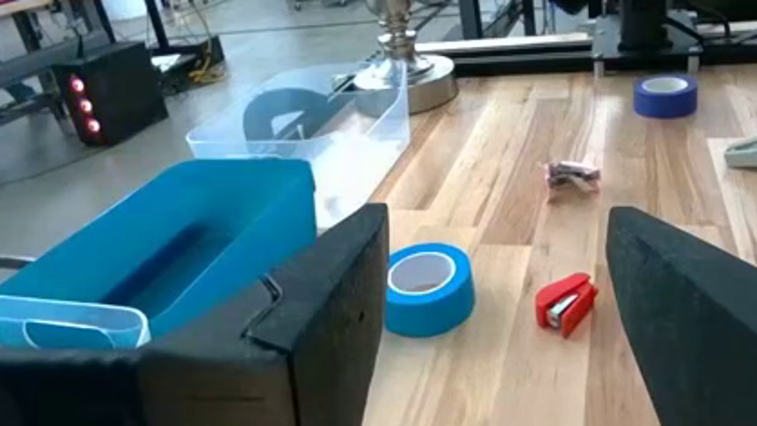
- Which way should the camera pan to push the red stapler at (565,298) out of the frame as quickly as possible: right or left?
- Left.
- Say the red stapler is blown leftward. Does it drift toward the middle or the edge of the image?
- The middle.
